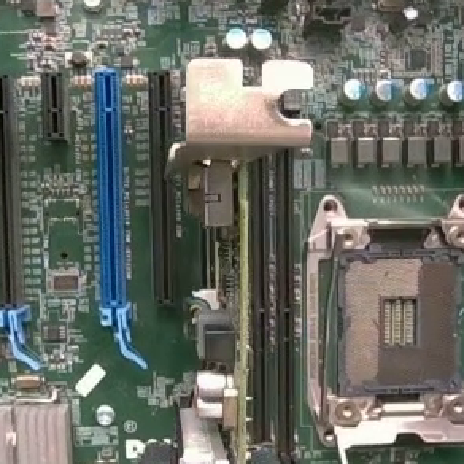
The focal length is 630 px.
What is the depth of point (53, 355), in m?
0.25
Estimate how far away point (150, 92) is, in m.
0.24
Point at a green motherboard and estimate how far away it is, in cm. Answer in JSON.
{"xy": [46, 363], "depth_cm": 25.3}
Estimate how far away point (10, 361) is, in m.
0.25
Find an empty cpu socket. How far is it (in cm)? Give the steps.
Pixel: (402, 307)
Endpoints: (396, 220), (399, 432)
Span in the image = sqrt((399 - 396)**2 + (432 - 220)**2) = 212 px
True span ~ 8.5 cm
Depth = focal length * true span / span in the image = 630 * 8.5 / 212 = 25.3 cm
